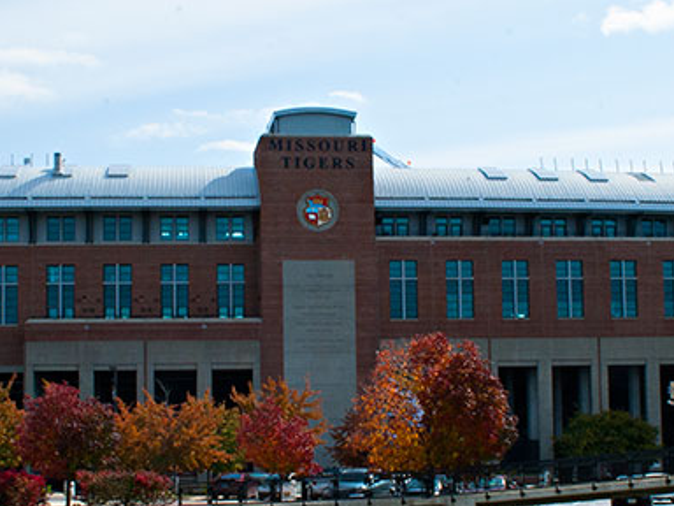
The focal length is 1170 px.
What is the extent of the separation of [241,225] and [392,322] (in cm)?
1148

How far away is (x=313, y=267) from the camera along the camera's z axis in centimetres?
7089

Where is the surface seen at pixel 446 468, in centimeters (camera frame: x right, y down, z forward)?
(397, 777, 4209)

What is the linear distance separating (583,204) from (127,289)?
99.7 feet

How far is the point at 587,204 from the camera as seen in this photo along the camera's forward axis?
7814 centimetres

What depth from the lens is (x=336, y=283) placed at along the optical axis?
2786 inches

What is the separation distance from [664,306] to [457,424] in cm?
3875

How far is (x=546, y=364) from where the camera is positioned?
243 feet

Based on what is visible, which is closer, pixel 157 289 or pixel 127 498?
pixel 127 498

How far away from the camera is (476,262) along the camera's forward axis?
74504 mm

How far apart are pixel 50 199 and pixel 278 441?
33.9m

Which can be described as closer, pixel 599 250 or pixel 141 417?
pixel 141 417

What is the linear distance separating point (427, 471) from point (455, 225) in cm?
3749

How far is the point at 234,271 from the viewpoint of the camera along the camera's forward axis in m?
73.5

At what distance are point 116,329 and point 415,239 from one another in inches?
762

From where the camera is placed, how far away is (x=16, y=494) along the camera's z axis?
39.2 meters

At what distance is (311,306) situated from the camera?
70.5 meters

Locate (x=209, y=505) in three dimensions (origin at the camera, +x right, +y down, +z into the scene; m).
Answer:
(-4.52, 8.94, 41.09)

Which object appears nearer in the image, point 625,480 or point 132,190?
point 625,480

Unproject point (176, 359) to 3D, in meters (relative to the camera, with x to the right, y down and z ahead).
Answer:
(-9.59, 6.34, 69.42)

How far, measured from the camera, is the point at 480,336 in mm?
73544
